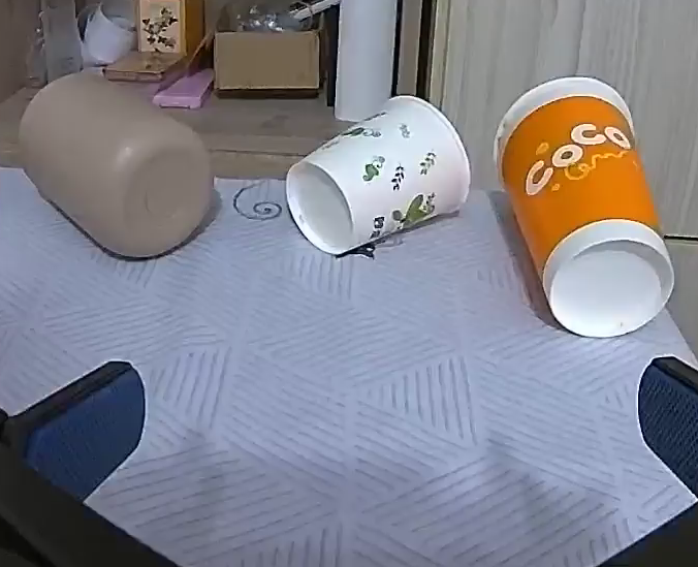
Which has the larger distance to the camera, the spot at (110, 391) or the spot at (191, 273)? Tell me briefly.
The spot at (191, 273) is further away.
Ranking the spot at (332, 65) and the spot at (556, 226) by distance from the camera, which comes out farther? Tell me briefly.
I'd go with the spot at (332, 65).
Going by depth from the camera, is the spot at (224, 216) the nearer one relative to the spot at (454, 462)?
no
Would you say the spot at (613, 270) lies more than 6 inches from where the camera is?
yes
